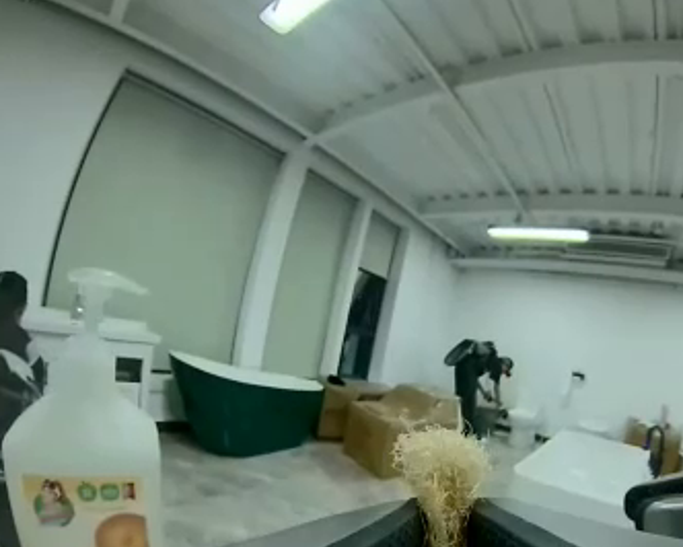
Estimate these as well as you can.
Query: The spot at [642, 260] from the spot at [217, 169], distance? Answer in m.
Result: 4.67 m
Query: What's the range from the camera to the spot at [217, 169]? Answer in m.
Result: 2.82 m
Query: How far are the spot at [517, 441] and the spot at [673, 467] from each other? Answer in m.
Result: 1.93 m
